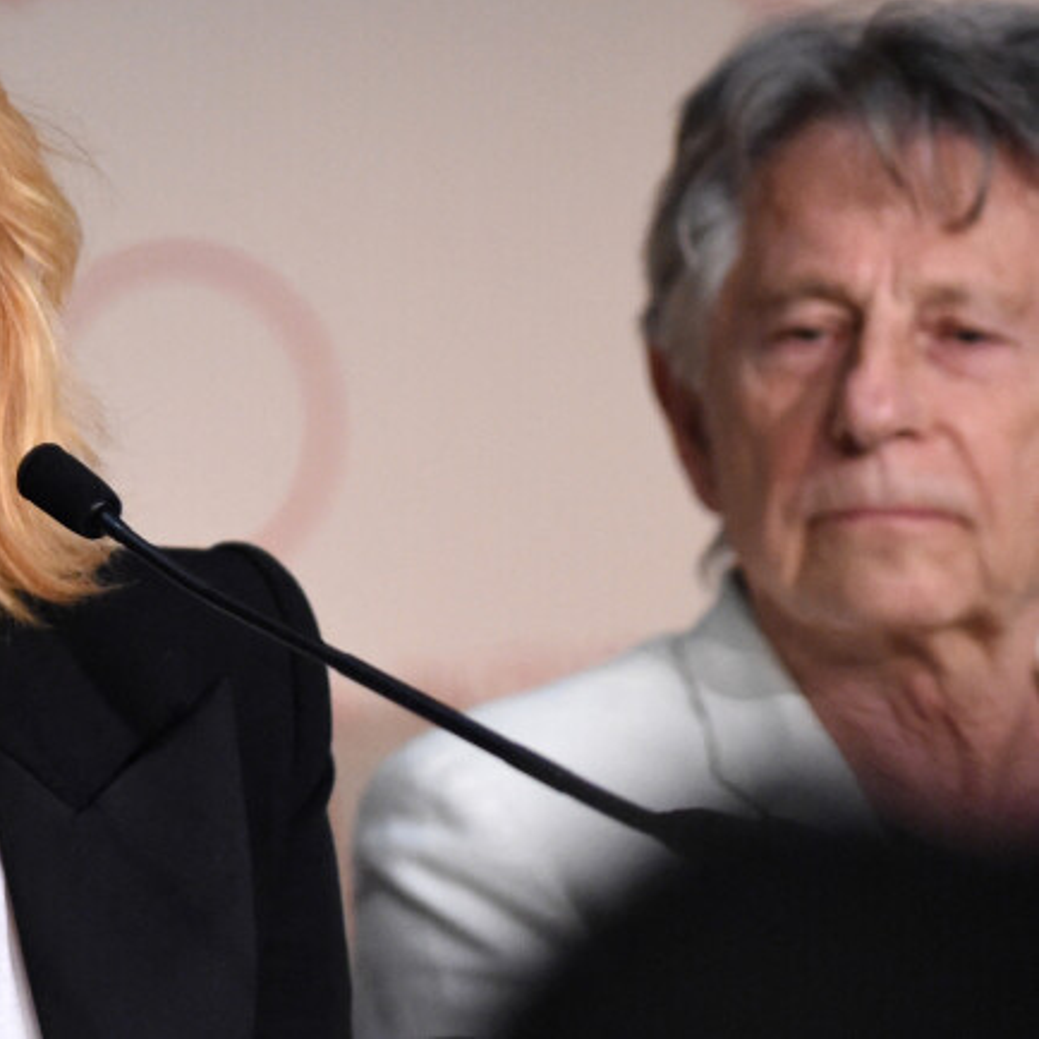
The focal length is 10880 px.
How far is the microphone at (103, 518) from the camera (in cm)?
384.6
